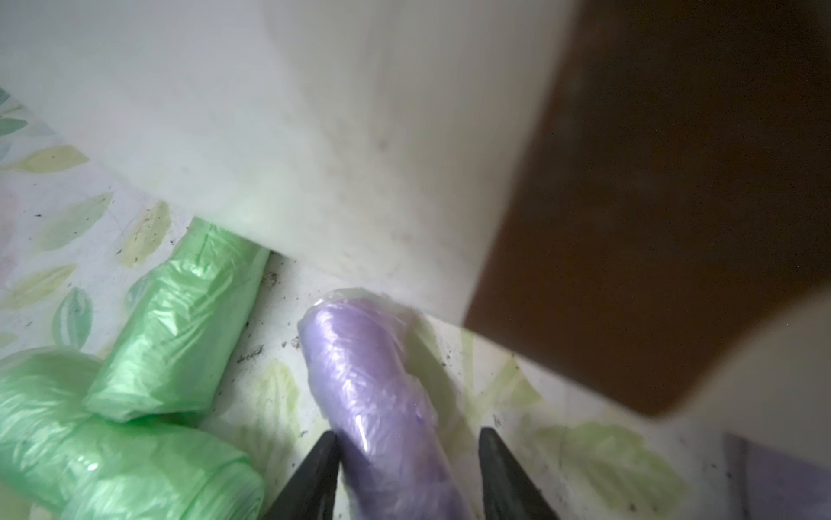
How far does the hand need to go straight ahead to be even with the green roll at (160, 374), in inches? 0.6 in or so.
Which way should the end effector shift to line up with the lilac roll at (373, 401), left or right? Left.
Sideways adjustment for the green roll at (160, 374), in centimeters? Just about 9.0 cm to the left.
